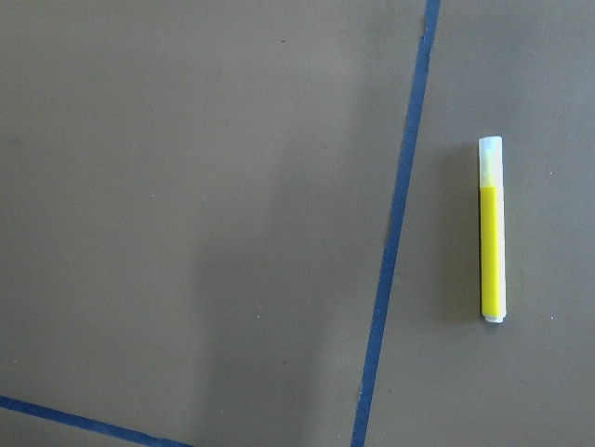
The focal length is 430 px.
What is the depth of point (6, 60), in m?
0.375
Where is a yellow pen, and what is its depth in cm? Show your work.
Position in the image: (490, 144)
Edges: (490, 137), (494, 322)
Size in the image = √((494 − 490)² + (322 − 137)²) = 185 px
Real size ≈ 13.3 cm
Distance from the camera = focal length × real size / size in the image = 430 × 13.3 / 185 = 30.9 cm
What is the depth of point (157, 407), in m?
0.353
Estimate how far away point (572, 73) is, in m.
0.309
